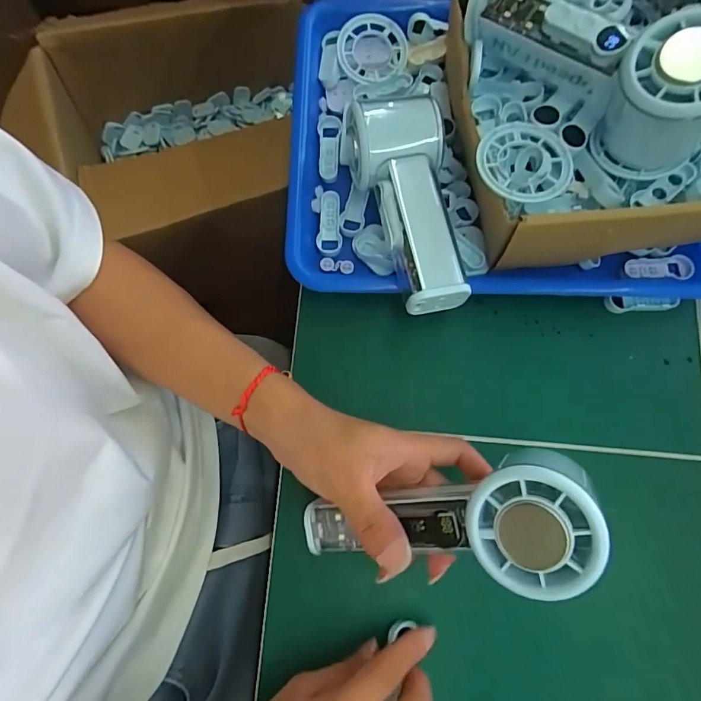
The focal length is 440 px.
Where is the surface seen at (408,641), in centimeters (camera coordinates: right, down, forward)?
(3.4, 17.3, 26.2)

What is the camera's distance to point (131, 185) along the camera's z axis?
557mm

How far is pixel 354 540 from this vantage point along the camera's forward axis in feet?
0.83

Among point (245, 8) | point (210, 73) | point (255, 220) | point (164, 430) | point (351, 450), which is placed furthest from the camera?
point (210, 73)

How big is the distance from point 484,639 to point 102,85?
891 mm

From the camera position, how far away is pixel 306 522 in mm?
261

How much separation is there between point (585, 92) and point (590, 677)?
38.0cm

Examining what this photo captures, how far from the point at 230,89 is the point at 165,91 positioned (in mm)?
108

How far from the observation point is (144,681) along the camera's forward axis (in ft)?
1.09

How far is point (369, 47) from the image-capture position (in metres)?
0.37

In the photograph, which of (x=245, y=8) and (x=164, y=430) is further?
(x=245, y=8)

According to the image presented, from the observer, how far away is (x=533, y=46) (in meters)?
0.26

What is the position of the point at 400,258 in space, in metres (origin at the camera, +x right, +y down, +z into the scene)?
(0.036, -0.066, 0.321)

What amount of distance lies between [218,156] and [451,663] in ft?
2.01

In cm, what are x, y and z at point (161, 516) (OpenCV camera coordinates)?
(-14.0, 12.2, 32.6)

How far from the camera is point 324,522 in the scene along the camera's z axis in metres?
0.26

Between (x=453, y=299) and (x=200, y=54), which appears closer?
(x=453, y=299)

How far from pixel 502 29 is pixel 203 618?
18.34 inches

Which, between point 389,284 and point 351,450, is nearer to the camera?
point 351,450

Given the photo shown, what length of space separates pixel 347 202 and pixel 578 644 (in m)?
0.36

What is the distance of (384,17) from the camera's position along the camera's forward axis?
358mm

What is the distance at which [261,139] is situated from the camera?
0.61 metres

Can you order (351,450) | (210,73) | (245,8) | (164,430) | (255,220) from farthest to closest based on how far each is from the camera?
1. (210,73)
2. (245,8)
3. (255,220)
4. (164,430)
5. (351,450)
